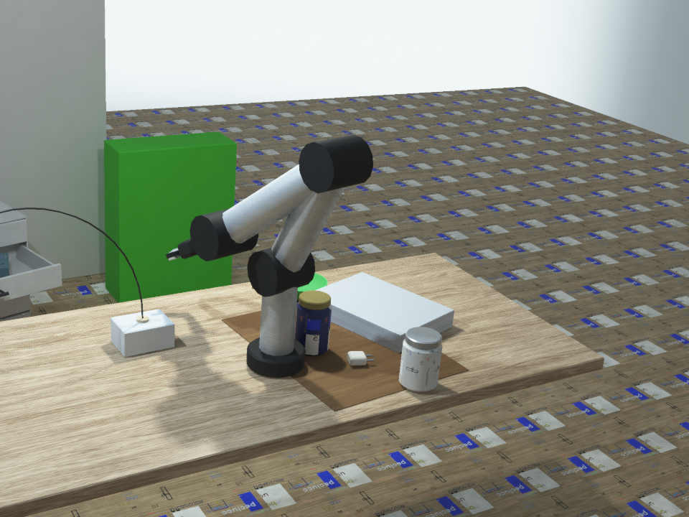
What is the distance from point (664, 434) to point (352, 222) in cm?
200.7

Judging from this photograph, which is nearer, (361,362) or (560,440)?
(361,362)

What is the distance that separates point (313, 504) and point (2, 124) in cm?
184.2

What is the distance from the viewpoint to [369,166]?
165.0 cm

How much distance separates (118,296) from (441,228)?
1.715 metres

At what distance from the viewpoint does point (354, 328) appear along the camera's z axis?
2.034 metres

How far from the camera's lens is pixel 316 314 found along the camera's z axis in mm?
1891

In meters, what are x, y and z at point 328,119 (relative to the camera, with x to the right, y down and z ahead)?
(-0.106, -0.912, 6.573)

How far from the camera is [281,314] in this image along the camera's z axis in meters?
1.817

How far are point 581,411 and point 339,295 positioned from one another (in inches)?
59.16

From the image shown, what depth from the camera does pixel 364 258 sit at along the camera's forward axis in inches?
172.87

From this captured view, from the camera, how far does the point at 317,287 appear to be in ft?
7.228

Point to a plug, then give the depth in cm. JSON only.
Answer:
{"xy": [358, 358], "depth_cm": 190.2}

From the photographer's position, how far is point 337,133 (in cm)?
627.8

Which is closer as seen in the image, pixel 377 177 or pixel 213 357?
pixel 213 357

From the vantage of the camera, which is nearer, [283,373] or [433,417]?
[283,373]

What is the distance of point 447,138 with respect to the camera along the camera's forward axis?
20.867 ft

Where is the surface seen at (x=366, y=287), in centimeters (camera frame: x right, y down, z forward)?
(4.7, 6.3, 215.5)
